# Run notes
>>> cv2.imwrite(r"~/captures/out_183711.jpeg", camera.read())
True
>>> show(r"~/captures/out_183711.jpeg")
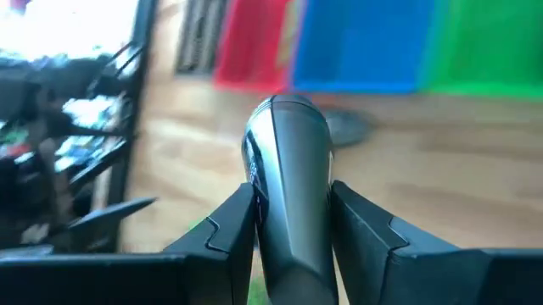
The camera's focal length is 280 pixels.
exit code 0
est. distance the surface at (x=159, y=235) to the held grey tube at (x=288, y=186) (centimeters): 48.1
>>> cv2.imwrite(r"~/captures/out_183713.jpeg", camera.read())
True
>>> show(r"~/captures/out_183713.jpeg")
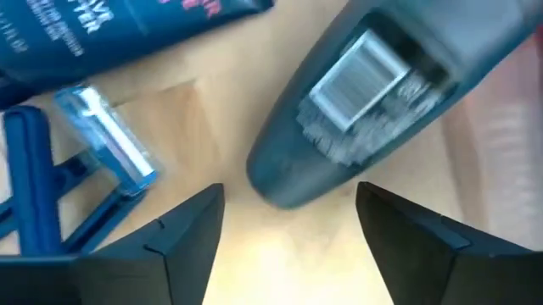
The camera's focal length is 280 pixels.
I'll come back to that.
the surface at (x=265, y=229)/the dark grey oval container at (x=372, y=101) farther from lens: surface at (x=265, y=229)
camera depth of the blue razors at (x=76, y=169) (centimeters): 10.2
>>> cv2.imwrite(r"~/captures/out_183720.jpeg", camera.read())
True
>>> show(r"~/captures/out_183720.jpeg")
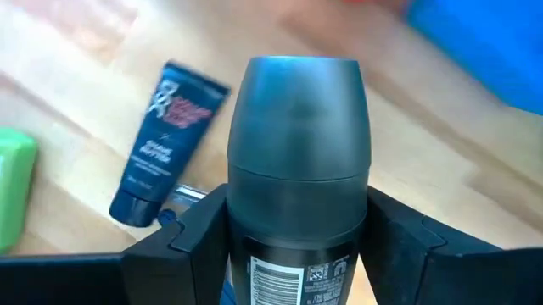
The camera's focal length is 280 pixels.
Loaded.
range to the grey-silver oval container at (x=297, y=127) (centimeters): 7.1
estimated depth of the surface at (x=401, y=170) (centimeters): 17.8
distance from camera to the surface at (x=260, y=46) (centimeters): 17.4
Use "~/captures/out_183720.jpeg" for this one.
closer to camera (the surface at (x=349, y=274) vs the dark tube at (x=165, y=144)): surface at (x=349, y=274)
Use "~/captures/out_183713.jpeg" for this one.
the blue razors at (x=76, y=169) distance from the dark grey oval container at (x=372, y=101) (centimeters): 10.6
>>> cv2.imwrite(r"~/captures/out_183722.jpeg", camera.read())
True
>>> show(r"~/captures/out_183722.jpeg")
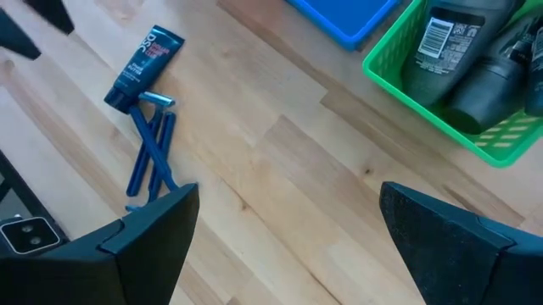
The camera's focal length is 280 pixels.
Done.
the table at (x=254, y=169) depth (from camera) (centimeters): 27.0
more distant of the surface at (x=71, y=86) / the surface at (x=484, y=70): surface at (x=71, y=86)
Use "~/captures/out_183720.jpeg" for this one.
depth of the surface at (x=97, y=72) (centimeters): 18.4
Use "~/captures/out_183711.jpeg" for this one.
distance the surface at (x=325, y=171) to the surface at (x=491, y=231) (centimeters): 17.9
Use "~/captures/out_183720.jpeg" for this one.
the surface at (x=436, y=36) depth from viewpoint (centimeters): 14.6
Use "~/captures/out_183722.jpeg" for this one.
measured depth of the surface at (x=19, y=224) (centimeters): 29.6
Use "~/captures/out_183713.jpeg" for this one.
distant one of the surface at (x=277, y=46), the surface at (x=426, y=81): surface at (x=277, y=46)
